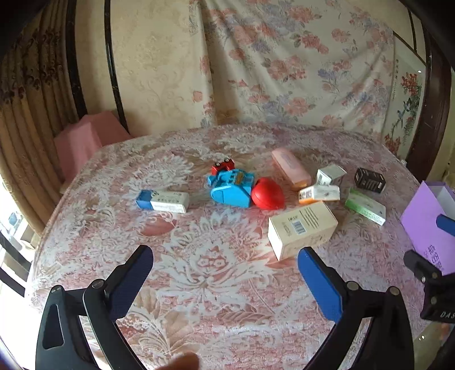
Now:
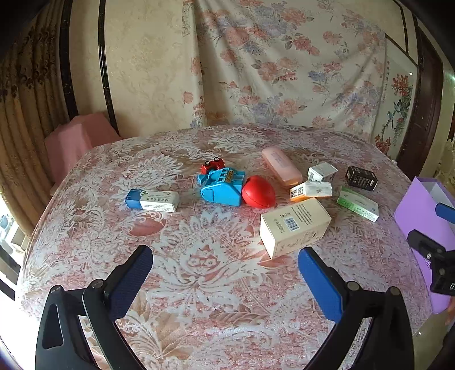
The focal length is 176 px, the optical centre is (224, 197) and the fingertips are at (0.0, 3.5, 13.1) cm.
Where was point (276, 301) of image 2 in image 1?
[281, 302]
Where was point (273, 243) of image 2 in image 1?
[280, 245]
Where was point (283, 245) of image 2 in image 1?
[289, 248]
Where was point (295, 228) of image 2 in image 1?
[301, 231]
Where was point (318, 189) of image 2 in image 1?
[326, 193]
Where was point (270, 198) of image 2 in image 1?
[279, 200]
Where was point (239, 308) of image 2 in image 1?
[245, 308]
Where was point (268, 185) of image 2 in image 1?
[277, 187]
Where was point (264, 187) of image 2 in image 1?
[273, 190]
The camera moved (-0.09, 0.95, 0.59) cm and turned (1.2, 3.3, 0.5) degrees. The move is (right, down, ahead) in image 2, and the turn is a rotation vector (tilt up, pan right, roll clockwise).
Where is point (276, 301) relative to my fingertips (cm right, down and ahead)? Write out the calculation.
Match in image 1: (281, 302)
Lens distortion: too large to triangulate
Depth: about 19.1 cm
Right of the camera: about 6.7 cm
Down from the camera: about 13.4 cm
From the fingertips = (right, down, depth) - fingertips = (6.7, 13.4, 19.1) - (0.0, 3.5, 13.1) = (6.7, 9.9, 6.0) cm
Is that point where the fingertips would close? no
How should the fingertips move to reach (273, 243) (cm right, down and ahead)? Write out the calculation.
Match in image 1: (280, 245)
Lens distortion: small
With the camera's turn undone = (280, 245) rotated by (-1.2, -3.3, -0.5) degrees = (270, 248)
Disparity in y = 248 - 243 = 5 px, too small to triangulate
Depth: about 21.8 cm
Right of the camera: about 6.3 cm
Down from the camera: about 6.0 cm
From the fingertips = (right, down, depth) - fingertips = (6.3, 6.0, 21.8) - (0.0, 3.5, 13.1) = (6.3, 2.5, 8.7) cm
Is that point where the fingertips would close? no
